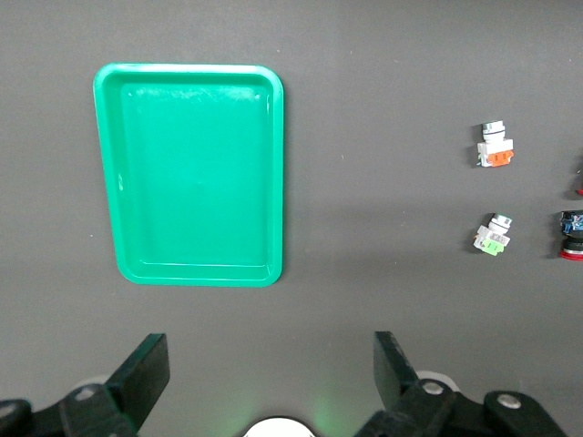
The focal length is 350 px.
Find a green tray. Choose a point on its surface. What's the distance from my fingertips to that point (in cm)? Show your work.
Where the fingertips would meet: pixel (272, 355), depth: about 16.4 cm
Green tray: pixel (191, 134), depth: about 52.5 cm
Ahead = object depth - fingertip depth = 52.5 - 16.4 = 36.1 cm
Right of the fingertips: about -14.2 cm
Down from the fingertips: about -19.4 cm
Total distance = sqrt(ahead^2 + right^2 + down^2) = sqrt(36.1^2 + (-14.2)^2 + (-19.4)^2) = 43.4 cm
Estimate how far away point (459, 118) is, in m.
0.517
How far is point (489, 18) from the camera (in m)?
0.478
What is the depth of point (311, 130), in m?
0.523
